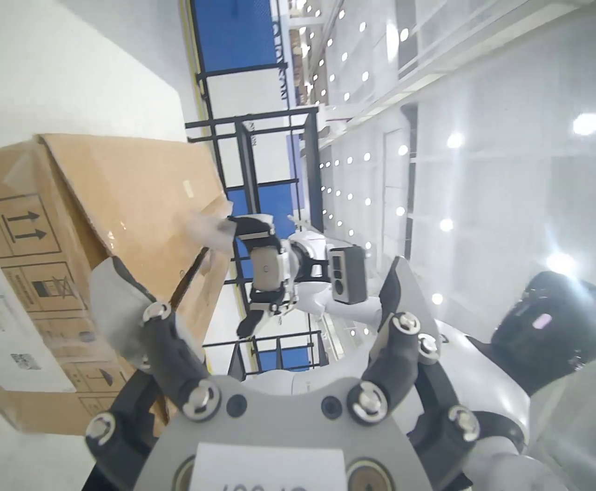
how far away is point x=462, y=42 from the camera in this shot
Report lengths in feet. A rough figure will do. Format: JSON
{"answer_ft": 9}

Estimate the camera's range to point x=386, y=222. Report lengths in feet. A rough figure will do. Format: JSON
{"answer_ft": 17}

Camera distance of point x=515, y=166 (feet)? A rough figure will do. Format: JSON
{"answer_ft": 10}

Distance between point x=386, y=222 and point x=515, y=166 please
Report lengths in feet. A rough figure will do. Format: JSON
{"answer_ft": 8}

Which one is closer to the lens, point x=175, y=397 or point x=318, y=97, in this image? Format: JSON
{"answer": "point x=175, y=397"}

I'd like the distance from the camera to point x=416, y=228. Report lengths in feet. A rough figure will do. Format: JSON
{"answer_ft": 15}

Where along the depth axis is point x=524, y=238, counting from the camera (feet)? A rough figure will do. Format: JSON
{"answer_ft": 10}

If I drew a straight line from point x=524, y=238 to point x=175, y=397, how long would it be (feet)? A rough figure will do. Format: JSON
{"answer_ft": 15}

